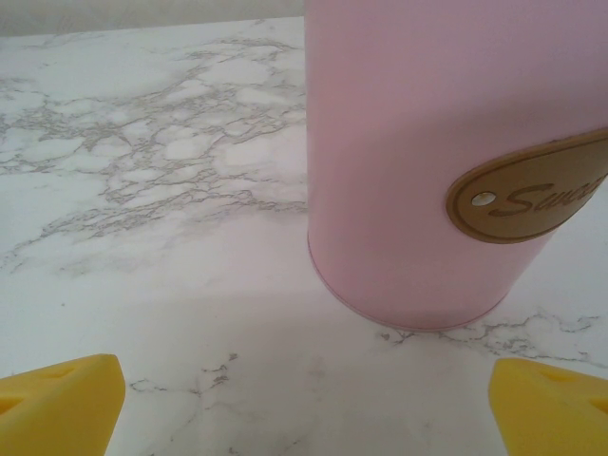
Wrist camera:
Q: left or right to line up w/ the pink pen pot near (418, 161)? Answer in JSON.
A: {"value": "right"}
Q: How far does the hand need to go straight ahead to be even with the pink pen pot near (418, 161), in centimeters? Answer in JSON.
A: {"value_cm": 2.6}
